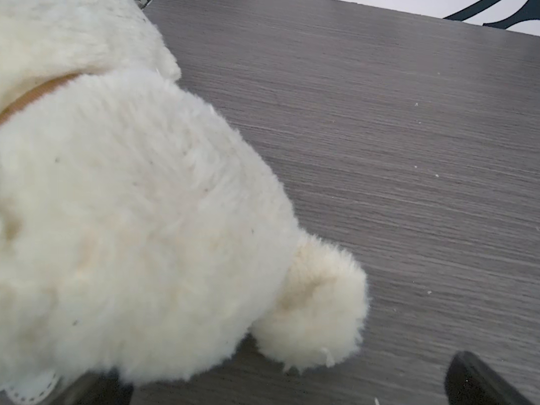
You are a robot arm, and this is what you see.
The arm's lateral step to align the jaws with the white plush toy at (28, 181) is 2.6 in to the left.
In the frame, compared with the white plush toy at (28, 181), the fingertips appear lower.
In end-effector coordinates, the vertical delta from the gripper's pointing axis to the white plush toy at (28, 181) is 2.0 in up.
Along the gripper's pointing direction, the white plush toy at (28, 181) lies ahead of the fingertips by 0.6 in.
